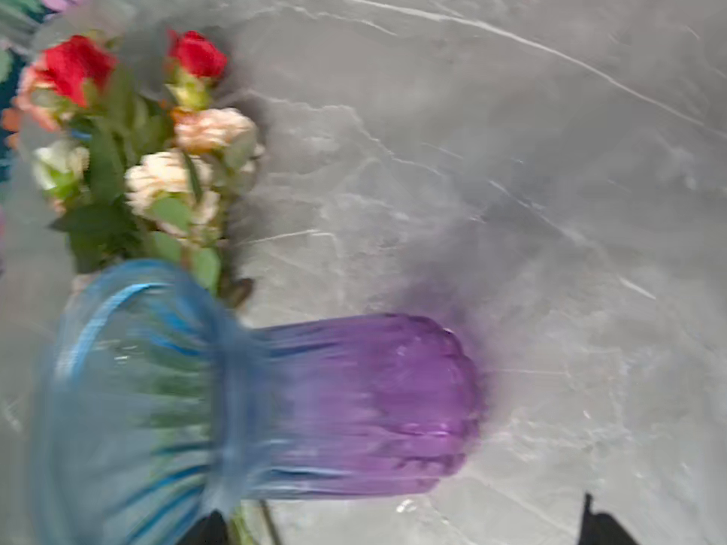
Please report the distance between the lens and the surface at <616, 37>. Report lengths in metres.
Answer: 0.317 meters.
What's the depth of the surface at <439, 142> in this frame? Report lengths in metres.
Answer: 0.377 meters.
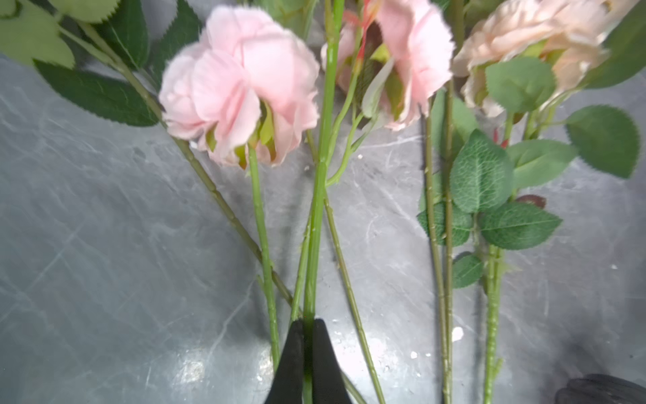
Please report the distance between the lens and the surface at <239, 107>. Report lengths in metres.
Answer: 0.092 meters.
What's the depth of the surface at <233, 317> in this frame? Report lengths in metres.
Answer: 0.131 meters.
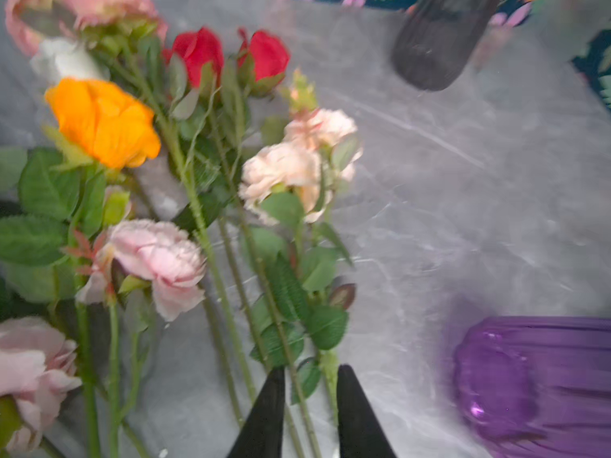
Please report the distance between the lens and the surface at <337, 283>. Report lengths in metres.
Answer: 0.240 meters.
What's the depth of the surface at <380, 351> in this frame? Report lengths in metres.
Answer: 0.224 meters.
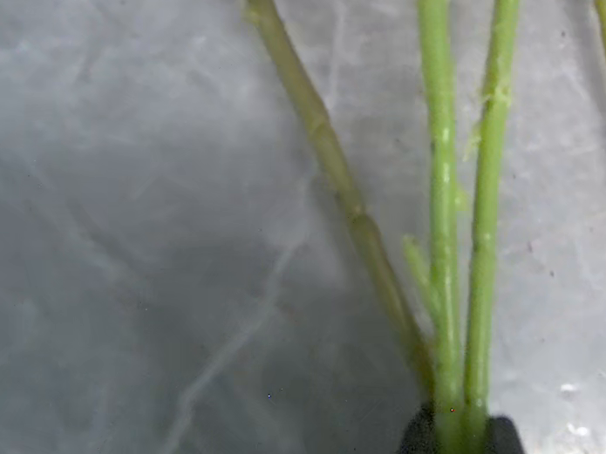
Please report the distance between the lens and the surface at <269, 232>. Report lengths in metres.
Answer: 0.104 meters.
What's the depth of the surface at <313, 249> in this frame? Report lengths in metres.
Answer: 0.104 meters.
